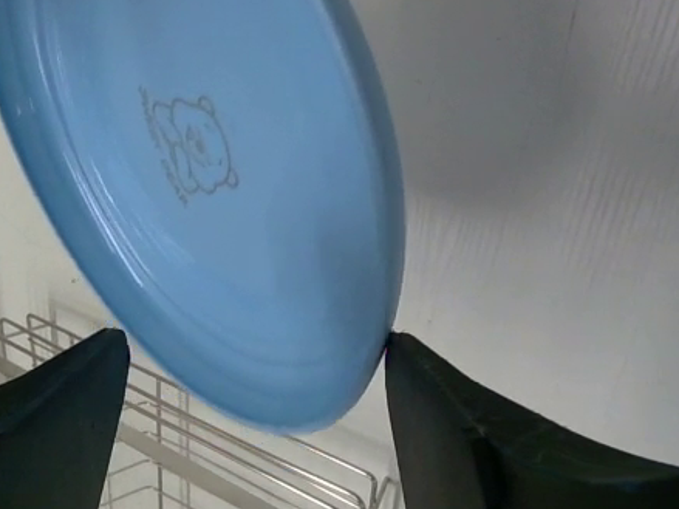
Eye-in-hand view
[request] How far apart, point to point, are the spot at (528, 59) and the spot at (421, 71)? [centimetres] Just the number.
[reply] 5.4
[request] Which sits closer to the camera, the spot at (509, 336) or the spot at (511, 2), in this frame?
[reply] spot at (511, 2)
[request] What's the depth of the spot at (280, 317) in this frame? [centimetres] Just the number.
[reply] 19.8
[request] how far the spot at (280, 317) from the spot at (509, 336)
[centimetres] Just the number.
[reply] 18.9
[request] Checking: how far is the spot at (528, 59) from my camera right now? [centimetres] Just the number.
[reply] 30.4
[request] i need the depth for the spot at (641, 240)
[centimetres] Just the number.
[reply] 30.3
[request] Please report the distance between the lens and the spot at (509, 187). [centimetres] Just the number.
[reply] 32.5
